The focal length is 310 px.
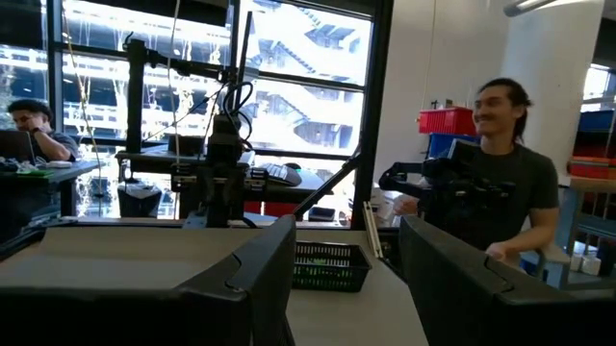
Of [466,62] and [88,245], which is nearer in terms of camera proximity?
[88,245]

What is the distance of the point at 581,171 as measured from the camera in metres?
1.807

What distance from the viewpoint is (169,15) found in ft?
10.133

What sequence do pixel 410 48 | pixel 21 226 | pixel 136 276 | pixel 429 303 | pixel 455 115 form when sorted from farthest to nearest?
pixel 410 48, pixel 455 115, pixel 21 226, pixel 136 276, pixel 429 303

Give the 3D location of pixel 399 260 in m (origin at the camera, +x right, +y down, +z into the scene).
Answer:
(0.252, 0.241, 0.881)

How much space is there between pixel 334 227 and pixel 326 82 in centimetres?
298.9

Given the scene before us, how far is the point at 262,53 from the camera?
133.25 inches

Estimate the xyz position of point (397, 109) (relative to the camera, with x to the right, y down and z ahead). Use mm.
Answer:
(853, -663, 3084)

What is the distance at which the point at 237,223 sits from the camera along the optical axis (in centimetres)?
78.8

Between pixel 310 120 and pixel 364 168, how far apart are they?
9.466ft

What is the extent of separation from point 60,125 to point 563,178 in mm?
4039

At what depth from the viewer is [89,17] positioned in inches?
116.30

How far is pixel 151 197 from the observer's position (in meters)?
2.973

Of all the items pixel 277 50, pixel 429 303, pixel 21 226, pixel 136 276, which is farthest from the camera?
pixel 277 50

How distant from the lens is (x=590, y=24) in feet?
7.919

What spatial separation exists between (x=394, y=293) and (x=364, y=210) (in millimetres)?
277

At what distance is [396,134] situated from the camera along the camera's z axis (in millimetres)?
3135

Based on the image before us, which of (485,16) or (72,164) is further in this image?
(485,16)

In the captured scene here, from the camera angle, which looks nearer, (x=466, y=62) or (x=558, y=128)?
(x=558, y=128)

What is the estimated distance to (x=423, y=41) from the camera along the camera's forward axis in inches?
117.72

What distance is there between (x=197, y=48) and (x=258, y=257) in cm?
361.5

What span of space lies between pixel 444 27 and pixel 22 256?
11.214 ft

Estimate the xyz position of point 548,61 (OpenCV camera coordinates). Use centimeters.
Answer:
(195.5, -94.9, 254.0)
